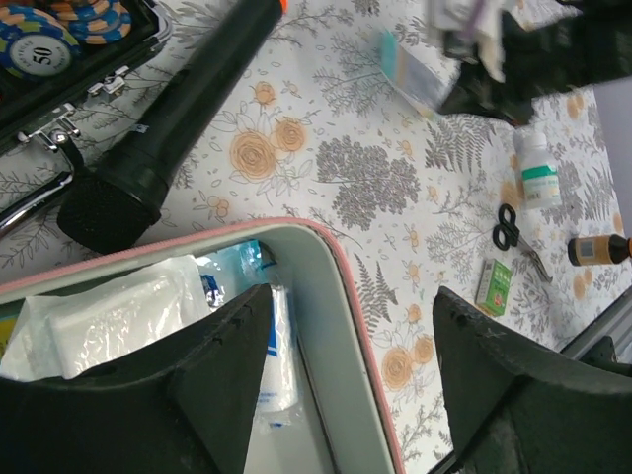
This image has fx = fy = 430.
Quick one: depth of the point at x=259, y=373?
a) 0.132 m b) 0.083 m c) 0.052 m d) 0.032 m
a
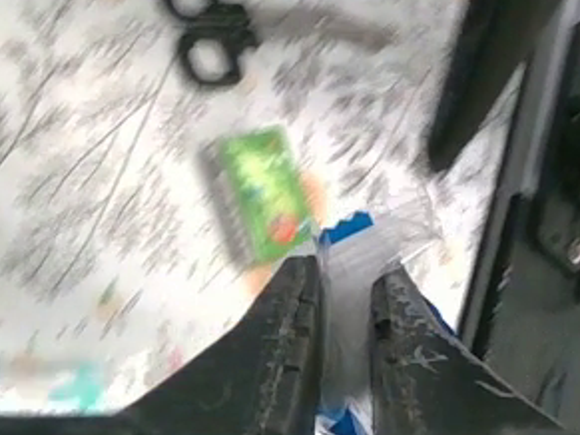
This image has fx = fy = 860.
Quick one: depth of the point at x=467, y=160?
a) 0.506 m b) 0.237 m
a
